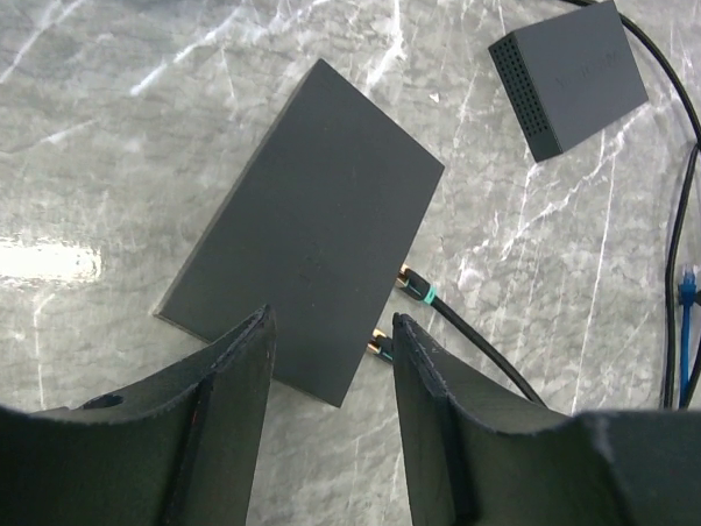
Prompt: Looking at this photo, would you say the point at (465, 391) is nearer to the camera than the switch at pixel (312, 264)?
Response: Yes.

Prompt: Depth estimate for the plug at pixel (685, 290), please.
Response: 45.7 cm.

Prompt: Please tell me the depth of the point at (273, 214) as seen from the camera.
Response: 22.2 cm.

